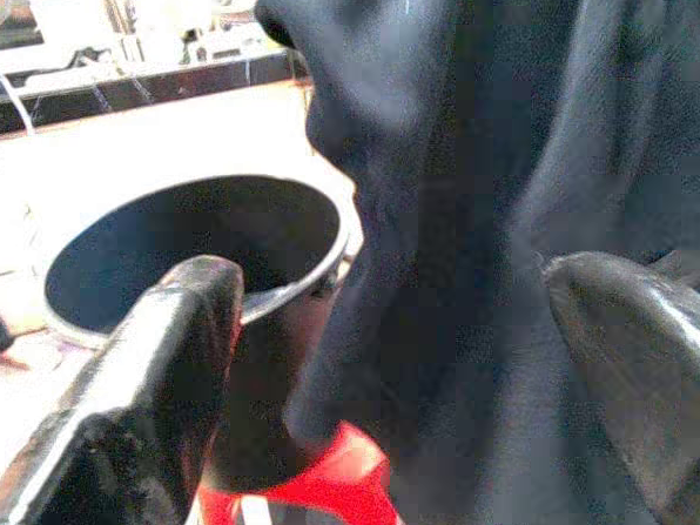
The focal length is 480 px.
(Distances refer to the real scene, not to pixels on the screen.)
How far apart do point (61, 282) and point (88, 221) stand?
0.075 metres

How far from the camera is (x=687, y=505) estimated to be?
0.067 meters

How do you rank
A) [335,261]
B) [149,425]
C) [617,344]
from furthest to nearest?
[335,261], [617,344], [149,425]

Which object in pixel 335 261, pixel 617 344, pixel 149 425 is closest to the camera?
pixel 149 425

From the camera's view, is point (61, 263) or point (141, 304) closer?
point (141, 304)

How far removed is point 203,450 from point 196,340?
18 millimetres

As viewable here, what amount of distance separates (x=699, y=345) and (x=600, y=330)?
20mm

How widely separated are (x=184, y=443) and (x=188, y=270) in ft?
0.099

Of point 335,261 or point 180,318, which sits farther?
point 335,261

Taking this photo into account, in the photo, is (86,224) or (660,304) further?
(86,224)

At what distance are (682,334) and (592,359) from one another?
0.022 metres

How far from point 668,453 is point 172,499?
7.1cm

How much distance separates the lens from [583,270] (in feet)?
0.290

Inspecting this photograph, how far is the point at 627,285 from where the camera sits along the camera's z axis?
78 millimetres

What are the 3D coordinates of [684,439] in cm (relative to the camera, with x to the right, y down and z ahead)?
(4.7, 2.5, 6.6)

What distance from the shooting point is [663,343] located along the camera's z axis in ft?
0.227

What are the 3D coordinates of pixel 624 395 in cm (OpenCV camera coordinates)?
(4.6, 2.2, 7.8)

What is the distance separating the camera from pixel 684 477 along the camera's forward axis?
6.7 cm

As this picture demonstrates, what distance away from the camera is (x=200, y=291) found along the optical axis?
76mm

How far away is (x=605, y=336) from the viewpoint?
82mm

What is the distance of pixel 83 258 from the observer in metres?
0.505

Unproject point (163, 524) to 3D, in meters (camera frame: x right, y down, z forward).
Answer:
(-0.025, 0.036, 0.063)

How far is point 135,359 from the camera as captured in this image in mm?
61
